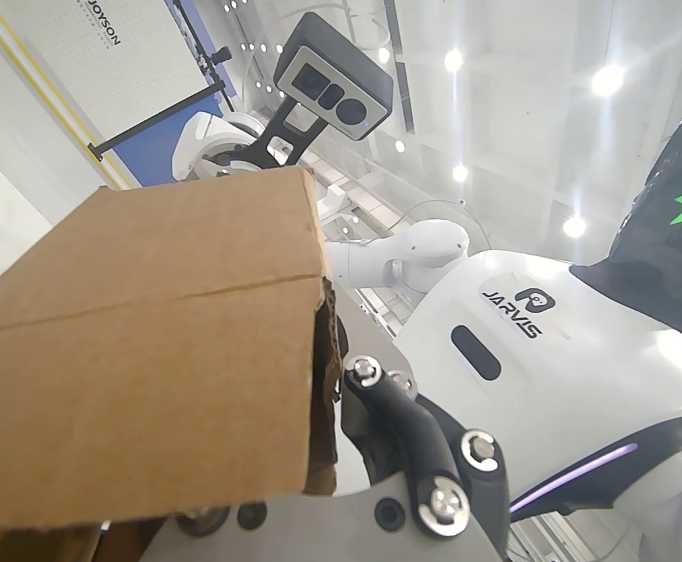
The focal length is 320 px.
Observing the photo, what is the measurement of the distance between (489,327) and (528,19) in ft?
15.358

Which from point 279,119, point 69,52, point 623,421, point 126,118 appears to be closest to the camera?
point 279,119

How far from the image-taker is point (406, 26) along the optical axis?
178.65 inches

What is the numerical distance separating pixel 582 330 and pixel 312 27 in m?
0.326

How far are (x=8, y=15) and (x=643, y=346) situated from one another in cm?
339.3

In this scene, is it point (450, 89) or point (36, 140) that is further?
point (450, 89)

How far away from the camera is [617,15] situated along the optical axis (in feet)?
9.776

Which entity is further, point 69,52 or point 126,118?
point 126,118

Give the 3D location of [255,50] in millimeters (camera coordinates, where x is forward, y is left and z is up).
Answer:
(6136, 1666, 4513)

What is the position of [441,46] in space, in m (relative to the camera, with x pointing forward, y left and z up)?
(4.336, -1.367, 3.178)

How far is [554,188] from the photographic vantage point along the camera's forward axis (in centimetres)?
430.2

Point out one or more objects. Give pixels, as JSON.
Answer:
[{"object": "carton", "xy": [134, 357]}]

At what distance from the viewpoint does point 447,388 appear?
0.340m

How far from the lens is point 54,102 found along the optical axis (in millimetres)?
2132

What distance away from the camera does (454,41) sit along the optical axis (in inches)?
164.55

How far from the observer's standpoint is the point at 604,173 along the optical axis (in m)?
3.813

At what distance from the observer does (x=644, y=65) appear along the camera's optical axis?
3.051 metres

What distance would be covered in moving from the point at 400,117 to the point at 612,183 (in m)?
3.207
